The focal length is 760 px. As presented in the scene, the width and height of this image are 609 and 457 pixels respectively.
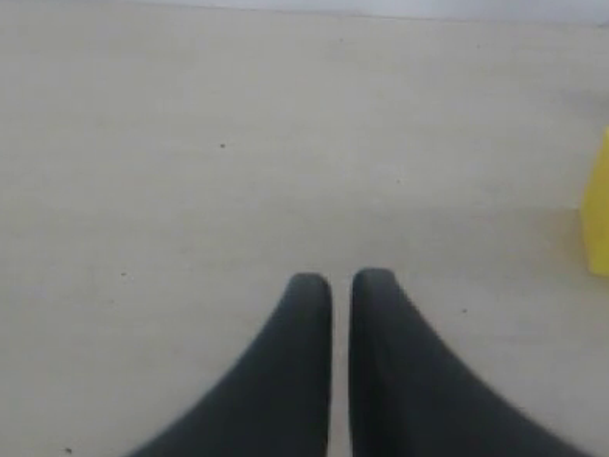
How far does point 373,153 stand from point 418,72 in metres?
0.135

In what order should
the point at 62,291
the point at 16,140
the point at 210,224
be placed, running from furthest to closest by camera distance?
the point at 16,140 → the point at 210,224 → the point at 62,291

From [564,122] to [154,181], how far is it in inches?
11.92

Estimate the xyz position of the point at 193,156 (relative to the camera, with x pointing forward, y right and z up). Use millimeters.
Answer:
(473, -68, 45)

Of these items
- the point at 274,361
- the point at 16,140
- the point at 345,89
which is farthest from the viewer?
the point at 345,89

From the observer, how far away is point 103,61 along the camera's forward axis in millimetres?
560

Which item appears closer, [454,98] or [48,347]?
[48,347]

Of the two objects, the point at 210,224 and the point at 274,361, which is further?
the point at 210,224

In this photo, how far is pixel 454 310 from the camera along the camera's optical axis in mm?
387

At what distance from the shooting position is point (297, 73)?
57.5 centimetres

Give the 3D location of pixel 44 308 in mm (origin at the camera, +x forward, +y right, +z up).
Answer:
(364, -119, -36)

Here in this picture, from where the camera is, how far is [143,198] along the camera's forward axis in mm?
435

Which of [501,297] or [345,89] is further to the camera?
[345,89]

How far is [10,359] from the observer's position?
340mm

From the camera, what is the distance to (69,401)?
32.6 cm

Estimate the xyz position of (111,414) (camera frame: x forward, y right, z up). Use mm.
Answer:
(323, -77, -74)

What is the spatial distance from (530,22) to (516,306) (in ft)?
1.313

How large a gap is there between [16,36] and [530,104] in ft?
1.282

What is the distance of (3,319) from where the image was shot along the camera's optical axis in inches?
14.04

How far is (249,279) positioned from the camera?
39.1 cm

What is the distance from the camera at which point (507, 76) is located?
1.988 ft

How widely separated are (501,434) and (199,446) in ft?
0.095

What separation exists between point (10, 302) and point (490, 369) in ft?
0.731
